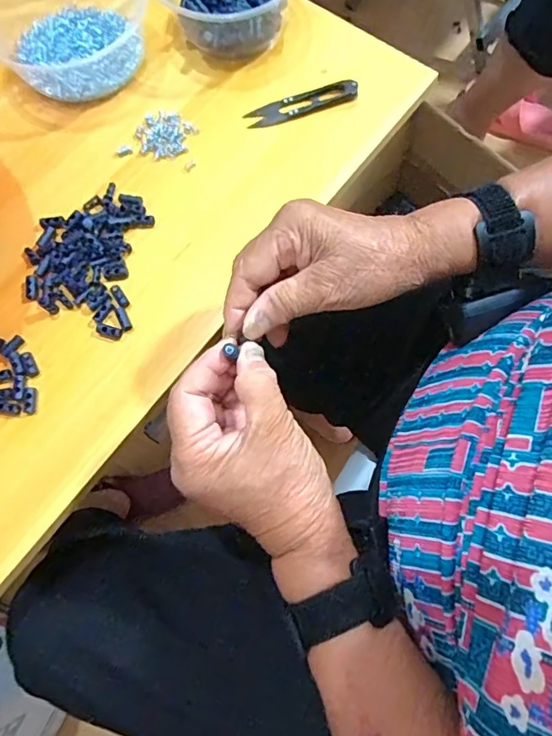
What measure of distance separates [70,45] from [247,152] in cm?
18.9

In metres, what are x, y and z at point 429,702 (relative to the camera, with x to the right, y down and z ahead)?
(0.074, 0.159, 0.232)

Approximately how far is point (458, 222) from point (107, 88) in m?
0.339

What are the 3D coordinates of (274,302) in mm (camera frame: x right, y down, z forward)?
(0, -39, 290)

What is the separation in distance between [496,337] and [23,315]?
0.348 meters

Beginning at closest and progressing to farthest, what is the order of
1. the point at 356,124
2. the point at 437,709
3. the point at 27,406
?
the point at 437,709, the point at 27,406, the point at 356,124

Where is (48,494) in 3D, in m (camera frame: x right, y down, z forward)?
(-0.159, 0.089, 0.367)

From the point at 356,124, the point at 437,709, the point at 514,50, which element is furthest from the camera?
the point at 514,50

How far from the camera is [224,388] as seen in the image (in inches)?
12.16

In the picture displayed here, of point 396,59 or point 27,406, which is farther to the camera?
point 396,59

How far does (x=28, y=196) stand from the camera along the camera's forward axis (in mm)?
431

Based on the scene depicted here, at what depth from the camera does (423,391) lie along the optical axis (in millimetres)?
327

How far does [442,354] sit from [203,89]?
1.066ft

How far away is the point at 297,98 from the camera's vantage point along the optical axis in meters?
0.435

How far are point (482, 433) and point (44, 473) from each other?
0.988 feet

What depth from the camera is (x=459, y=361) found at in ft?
0.984

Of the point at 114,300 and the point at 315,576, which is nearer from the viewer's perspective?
the point at 315,576

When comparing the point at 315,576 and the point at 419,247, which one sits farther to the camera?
the point at 419,247

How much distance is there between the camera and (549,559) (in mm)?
168

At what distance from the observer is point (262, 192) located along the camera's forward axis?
42.1 centimetres

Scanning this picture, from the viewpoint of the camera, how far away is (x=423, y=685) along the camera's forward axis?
0.778 ft

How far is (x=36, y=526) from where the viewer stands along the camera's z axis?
14.18 inches

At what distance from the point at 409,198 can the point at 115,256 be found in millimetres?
695
